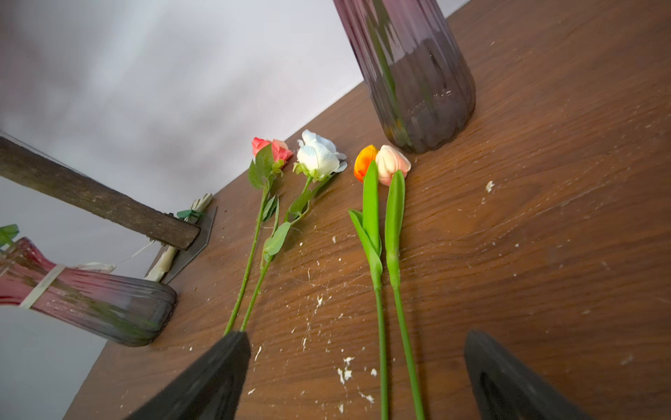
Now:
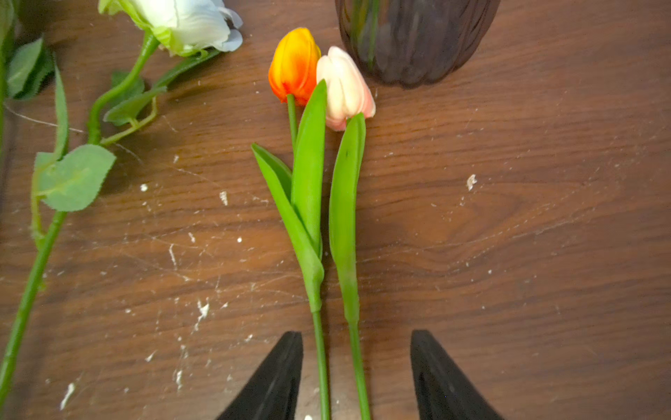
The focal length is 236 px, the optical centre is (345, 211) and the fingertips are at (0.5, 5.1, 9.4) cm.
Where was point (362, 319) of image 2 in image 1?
[410, 297]
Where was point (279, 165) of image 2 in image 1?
[359, 212]
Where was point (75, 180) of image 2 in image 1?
[276, 239]
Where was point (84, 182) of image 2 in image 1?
[279, 239]
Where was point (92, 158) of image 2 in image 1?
[283, 230]
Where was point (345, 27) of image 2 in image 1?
[387, 134]
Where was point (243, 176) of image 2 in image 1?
[343, 226]
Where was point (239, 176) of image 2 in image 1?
[341, 227]
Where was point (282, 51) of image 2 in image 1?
[358, 158]
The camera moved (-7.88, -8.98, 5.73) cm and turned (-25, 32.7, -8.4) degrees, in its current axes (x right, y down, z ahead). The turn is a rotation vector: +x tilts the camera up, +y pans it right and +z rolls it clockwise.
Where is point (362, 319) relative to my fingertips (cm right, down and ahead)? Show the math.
Match in image 1: (410, 297)
Lens distortion: small
With the camera's turn undone = (410, 297) rotated by (25, -32.7, 8.4) degrees = (265, 187)
Parallax in y = 187 - 319 = -132 px
Pixels from centre = 187 - 211 = -24 px
Depth = (focal length · move down - pixels from centre · move ahead) / parallax = (236 · (-8.98) - (-24) · 5.73) / (-132) = (-2119.28 - (-137.52)) / (-132) = -1981.76 / (-132) = 15.0 cm
Right of the camera ≈ 1.1 cm
Down from the camera ≈ 6.4 cm
From the fingertips = (right, down, depth) - fingertips = (1.1, 6.4, 15.0) - (0.5, 5.1, 9.4) = (0.6, 1.3, 5.6) cm
Would the fingertips close on that exact spot? no
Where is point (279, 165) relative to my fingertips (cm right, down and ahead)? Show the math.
Match in image 1: (359, 212)
Lens distortion: small
With the camera's turn undone = (359, 212) rotated by (25, -32.7, 8.4) degrees = (213, 81)
Parallax in y = 81 - 165 = -84 px
Pixels from centre = 81 - 211 = -130 px
Depth = (focal length · move down - pixels from centre · move ahead) / parallax = (236 · (-8.98) - (-130) · 5.73) / (-84) = (-2119.28 - (-744.9)) / (-84) = -1374.38 / (-84) = 16.4 cm
Right of the camera ≈ -4.6 cm
Down from the camera ≈ -3.0 cm
From the fingertips = (right, down, depth) - fingertips = (-4.6, -3.0, 16.4) - (0.5, 5.1, 9.4) = (-5.1, -8.1, 7.0) cm
Would the fingertips close on that exact spot? no
